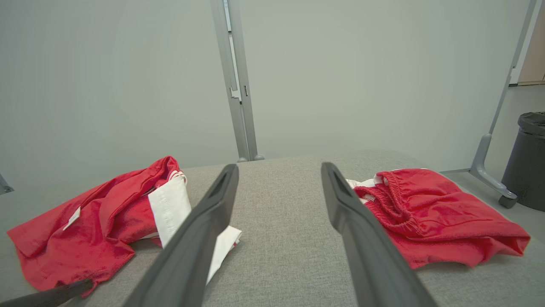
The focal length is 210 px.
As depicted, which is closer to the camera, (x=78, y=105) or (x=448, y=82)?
(x=78, y=105)

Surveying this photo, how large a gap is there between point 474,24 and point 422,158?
0.509m

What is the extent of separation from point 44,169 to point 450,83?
157.8 cm

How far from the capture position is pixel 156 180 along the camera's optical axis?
0.958 ft

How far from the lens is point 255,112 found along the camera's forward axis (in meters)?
0.756

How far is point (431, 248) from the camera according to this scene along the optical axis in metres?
0.223

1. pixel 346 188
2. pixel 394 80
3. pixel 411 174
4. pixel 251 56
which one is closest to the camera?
pixel 346 188

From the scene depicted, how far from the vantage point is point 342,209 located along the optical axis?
8.0 cm

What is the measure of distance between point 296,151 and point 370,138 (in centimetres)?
29.3

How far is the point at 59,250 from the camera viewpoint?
257mm

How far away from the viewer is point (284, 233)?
0.281m

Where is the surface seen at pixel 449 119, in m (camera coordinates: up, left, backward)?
(0.132, -0.704, -0.809)

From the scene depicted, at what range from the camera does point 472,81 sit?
0.751 m

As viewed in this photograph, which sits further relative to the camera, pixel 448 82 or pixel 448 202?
pixel 448 82

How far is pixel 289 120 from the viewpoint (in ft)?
2.538

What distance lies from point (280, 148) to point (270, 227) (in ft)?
1.780

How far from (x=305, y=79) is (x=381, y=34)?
0.934ft

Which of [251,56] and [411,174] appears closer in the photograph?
[411,174]

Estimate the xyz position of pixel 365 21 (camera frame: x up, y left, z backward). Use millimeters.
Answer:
(421, -299, -659)

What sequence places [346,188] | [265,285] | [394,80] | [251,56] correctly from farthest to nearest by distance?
1. [394,80]
2. [251,56]
3. [265,285]
4. [346,188]

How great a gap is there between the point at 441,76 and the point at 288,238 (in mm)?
848

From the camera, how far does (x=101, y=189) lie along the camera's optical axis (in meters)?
0.311

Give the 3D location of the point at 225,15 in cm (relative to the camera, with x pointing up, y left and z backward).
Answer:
(41.6, 14.2, -62.7)
